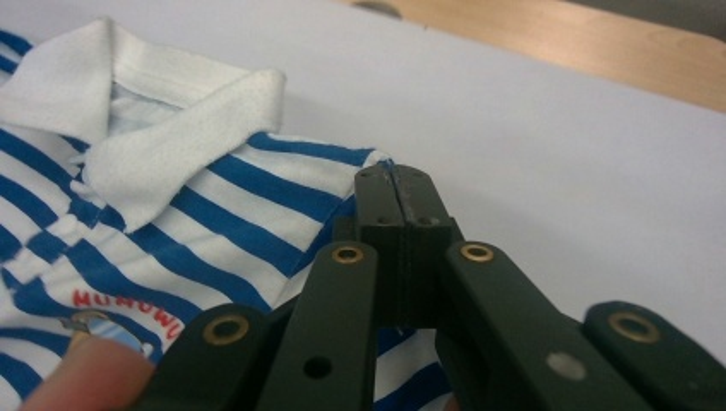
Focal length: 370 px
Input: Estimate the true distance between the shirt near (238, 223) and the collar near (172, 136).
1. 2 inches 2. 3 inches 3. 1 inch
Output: 1. 2 inches
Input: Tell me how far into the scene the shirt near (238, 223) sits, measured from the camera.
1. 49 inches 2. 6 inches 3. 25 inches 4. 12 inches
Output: 2. 6 inches
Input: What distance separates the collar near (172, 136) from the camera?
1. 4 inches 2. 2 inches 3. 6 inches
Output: 3. 6 inches
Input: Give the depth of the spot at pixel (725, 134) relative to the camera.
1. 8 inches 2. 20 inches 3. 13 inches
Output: 1. 8 inches
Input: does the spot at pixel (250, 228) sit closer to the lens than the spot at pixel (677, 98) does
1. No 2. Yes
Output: 2. Yes
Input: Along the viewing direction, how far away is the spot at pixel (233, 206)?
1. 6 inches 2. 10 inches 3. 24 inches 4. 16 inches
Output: 1. 6 inches
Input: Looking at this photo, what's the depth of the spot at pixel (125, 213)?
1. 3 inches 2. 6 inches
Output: 2. 6 inches
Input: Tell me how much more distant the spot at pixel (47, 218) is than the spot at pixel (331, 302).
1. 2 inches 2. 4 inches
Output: 2. 4 inches
